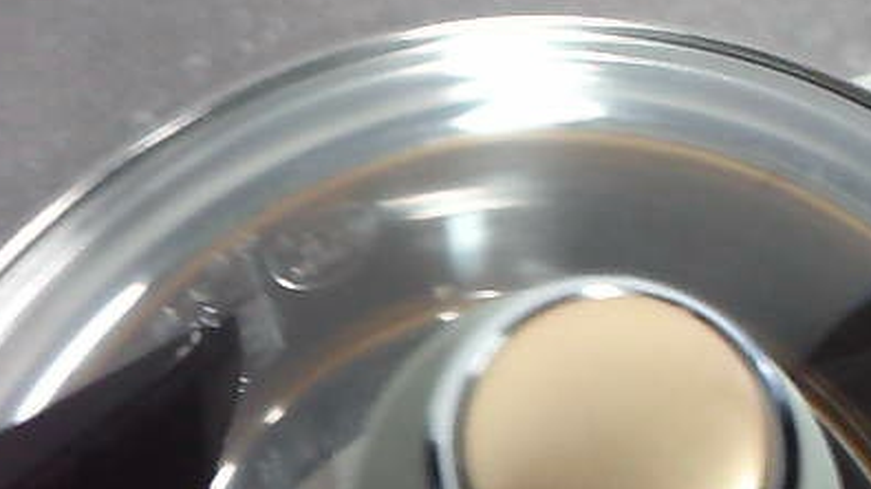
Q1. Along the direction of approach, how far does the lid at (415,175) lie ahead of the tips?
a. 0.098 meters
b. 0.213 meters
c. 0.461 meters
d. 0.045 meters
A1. a

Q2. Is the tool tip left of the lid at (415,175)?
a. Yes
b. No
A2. b

